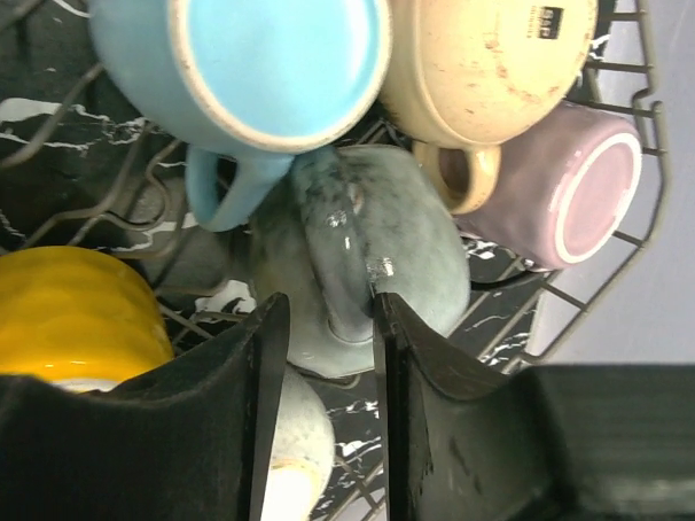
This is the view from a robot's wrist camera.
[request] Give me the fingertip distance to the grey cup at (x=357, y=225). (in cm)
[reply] Estimated at 2.7 centimeters.
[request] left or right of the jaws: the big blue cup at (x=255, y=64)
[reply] Left, that's it.
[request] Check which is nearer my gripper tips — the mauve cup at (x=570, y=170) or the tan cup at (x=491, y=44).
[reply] That would be the tan cup.
